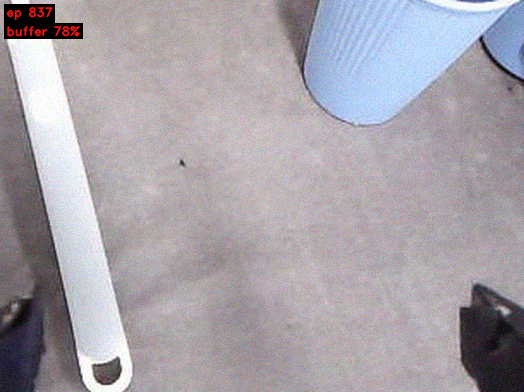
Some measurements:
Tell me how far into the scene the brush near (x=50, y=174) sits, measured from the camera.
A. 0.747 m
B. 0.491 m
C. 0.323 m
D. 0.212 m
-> C.
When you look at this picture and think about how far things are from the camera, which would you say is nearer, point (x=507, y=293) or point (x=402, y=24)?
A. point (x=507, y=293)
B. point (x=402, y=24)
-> B.
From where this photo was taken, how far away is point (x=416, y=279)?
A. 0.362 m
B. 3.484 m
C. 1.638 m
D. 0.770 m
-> A.
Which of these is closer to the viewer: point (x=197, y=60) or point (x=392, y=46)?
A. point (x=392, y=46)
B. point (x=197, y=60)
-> A.
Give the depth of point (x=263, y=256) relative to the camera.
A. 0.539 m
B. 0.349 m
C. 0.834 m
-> B.
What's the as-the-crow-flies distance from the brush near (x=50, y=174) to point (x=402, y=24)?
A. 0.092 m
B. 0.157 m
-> B.
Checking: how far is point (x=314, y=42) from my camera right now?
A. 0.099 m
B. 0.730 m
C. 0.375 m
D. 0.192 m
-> C.
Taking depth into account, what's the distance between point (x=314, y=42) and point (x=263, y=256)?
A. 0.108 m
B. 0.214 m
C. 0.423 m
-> A.
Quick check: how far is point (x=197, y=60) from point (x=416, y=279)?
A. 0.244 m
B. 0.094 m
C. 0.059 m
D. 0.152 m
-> D.
